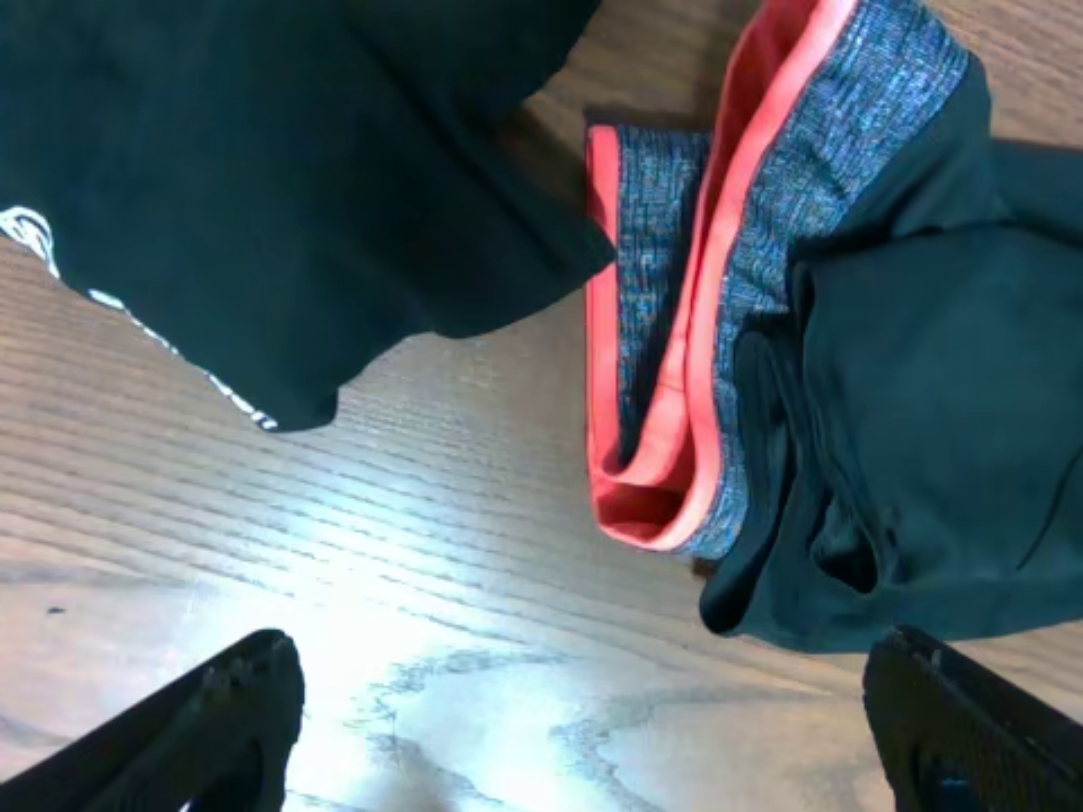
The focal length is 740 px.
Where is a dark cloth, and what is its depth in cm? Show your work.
Location: (1020, 384)
Edge pixels: (1002, 632), (1007, 142)
Apparent size = √((1007 - 1002)² + (632 - 142)²) = 490 px
Real size ≈ 20.5 cm
Distance from the camera = focal length · real size / apparent size = 740 · 20.5 / 490 = 31.0 cm
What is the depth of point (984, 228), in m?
0.284
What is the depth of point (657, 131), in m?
0.252
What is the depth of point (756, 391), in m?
0.257
